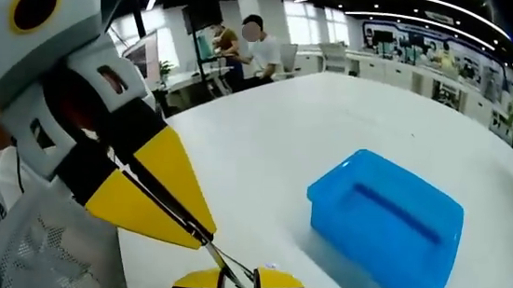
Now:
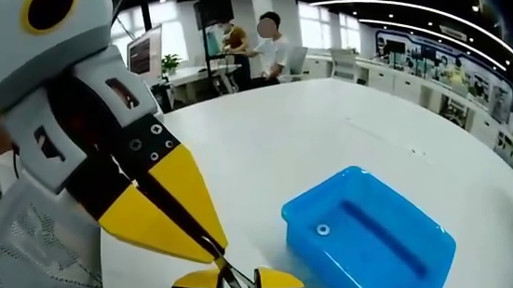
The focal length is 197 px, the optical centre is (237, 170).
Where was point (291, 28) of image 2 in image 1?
[279, 26]
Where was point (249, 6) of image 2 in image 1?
[236, 7]
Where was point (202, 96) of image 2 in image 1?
[197, 100]
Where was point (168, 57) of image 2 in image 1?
[160, 64]
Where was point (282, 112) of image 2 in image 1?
[283, 108]
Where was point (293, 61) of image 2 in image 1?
[285, 58]
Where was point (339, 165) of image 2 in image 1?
[345, 151]
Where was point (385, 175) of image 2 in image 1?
[389, 158]
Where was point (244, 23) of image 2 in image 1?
[233, 25]
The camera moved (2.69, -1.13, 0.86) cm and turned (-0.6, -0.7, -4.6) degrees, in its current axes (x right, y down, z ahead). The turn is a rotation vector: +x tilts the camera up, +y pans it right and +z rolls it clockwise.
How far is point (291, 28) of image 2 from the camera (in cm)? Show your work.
In image 1: (279, 26)
Lens distortion: too large to triangulate
Depth by eye ≈ 275.7 cm
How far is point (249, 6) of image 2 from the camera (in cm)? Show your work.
In image 1: (236, 7)
Lens distortion: too large to triangulate
Depth by eye ≈ 300.4 cm
